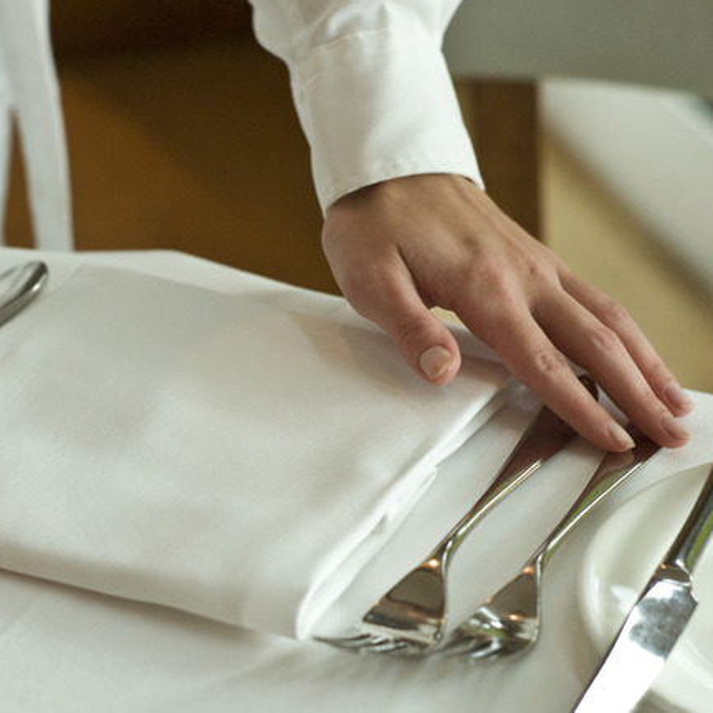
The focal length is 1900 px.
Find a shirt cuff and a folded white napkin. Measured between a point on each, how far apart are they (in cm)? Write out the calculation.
Shirt cuff: pixel (379, 113), depth ≈ 88.2 cm
Folded white napkin: pixel (184, 447), depth ≈ 73.1 cm
Difference in the image plane ≈ 17.1 cm
Depth difference = 88.2 - 73.1 = 15.1 cm
Total distance = sqrt(difference in the image plane^2 + depth difference^2) = sqrt(17.1^2 + 15.1^2) = 22.8 cm
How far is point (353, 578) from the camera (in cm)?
68.5
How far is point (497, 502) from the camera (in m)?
0.713
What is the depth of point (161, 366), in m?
0.775
